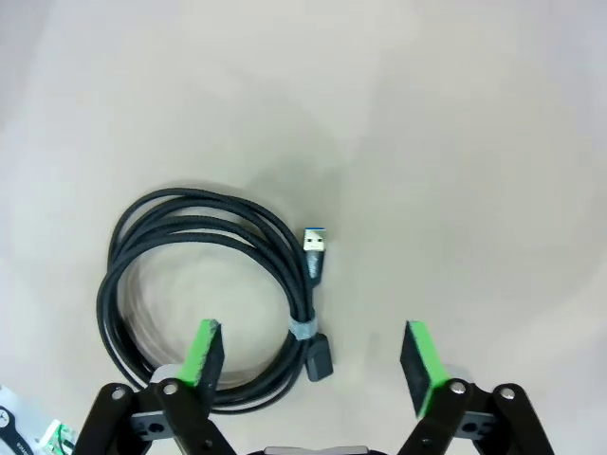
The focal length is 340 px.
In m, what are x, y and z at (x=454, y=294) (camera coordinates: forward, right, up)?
(0.197, 0.093, -0.038)

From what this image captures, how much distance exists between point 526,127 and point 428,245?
9.1cm

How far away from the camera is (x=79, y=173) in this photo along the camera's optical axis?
0.183m

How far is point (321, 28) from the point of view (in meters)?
0.150

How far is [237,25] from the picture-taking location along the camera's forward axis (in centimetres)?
15.1

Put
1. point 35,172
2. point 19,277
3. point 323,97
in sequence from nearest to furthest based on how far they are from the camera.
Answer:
point 323,97 → point 35,172 → point 19,277

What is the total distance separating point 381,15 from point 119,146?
16.2 centimetres

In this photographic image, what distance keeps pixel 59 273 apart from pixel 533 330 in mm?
353

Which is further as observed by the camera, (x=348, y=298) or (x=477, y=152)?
(x=348, y=298)

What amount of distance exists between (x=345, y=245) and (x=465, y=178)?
0.077 m

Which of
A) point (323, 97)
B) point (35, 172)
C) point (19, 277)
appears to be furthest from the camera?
point (19, 277)

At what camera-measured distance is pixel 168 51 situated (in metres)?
0.157

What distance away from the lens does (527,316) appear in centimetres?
20.0

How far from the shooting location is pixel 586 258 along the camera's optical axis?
183mm

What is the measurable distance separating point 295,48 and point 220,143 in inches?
2.48

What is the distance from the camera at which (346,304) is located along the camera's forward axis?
0.202m

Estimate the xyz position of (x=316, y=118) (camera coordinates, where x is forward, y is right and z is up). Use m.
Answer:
(0.166, 0.006, 0.058)

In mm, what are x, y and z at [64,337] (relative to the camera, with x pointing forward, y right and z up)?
(232, -205, -89)

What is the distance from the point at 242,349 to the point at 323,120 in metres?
0.153

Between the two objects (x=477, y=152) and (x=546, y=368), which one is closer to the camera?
(x=477, y=152)

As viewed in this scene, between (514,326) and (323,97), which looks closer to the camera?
(323,97)

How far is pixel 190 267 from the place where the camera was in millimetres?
200

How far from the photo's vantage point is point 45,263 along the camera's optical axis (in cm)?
20.8
